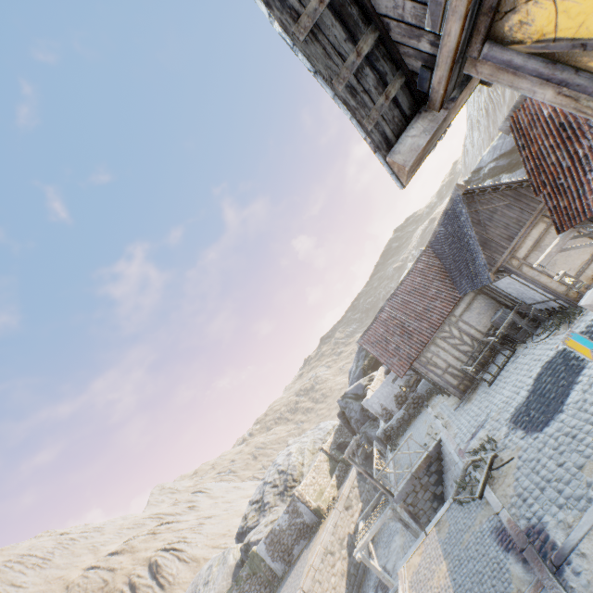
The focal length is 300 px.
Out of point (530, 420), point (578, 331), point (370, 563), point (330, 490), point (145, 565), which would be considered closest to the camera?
point (530, 420)

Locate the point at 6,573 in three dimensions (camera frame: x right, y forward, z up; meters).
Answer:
(-59.91, 61.16, -57.05)

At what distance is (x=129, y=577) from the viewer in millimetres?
49906

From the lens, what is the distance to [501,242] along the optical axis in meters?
11.9

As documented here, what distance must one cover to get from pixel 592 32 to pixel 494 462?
1125cm

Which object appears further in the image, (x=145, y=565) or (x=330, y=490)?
(x=145, y=565)

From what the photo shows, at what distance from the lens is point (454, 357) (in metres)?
15.4

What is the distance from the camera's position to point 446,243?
610 inches

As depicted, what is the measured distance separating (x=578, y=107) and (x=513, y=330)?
1454cm

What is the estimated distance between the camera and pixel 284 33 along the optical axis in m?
2.24

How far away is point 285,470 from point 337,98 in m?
40.8

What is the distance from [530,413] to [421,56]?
11.1m

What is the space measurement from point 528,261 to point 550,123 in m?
5.89

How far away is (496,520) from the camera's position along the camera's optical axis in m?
7.90

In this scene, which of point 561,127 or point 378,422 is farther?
point 378,422

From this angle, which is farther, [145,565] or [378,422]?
[145,565]

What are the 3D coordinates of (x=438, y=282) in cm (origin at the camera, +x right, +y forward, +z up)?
(821, 1711, 83)

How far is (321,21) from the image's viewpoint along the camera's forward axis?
230 cm

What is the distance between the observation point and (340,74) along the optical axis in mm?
2482

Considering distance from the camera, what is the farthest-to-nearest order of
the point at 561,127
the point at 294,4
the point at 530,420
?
the point at 530,420 → the point at 561,127 → the point at 294,4

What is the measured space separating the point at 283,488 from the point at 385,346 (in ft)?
84.2

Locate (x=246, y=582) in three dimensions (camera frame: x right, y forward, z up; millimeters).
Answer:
(-4216, 25219, -24312)

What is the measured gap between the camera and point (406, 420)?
21.2 m
